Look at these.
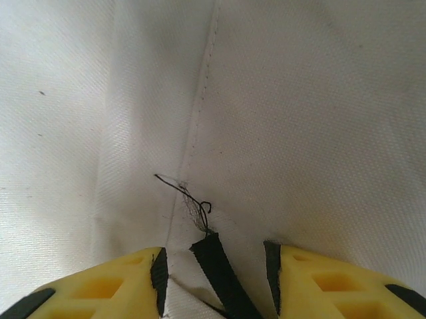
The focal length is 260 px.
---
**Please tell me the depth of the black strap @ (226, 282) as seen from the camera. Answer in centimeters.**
roughly 9.7 centimetres

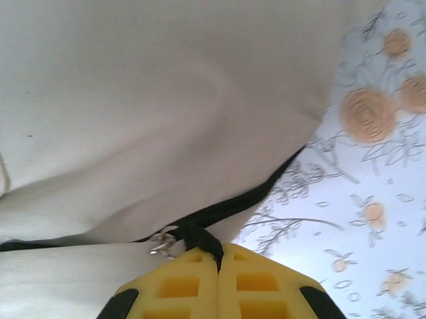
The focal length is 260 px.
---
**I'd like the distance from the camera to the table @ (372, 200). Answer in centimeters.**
roughly 17.3 centimetres

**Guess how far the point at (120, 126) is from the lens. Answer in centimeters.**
roughly 15.3 centimetres

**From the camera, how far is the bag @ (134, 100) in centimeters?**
roughly 15.6 centimetres

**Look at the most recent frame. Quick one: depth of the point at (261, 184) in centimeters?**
roughly 16.5 centimetres

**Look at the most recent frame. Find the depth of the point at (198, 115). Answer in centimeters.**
roughly 15.9 centimetres

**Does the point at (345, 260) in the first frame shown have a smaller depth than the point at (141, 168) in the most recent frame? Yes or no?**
yes

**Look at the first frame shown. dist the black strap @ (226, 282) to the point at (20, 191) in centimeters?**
roughly 8.1 centimetres

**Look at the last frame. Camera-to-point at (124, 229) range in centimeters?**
roughly 15.6 centimetres

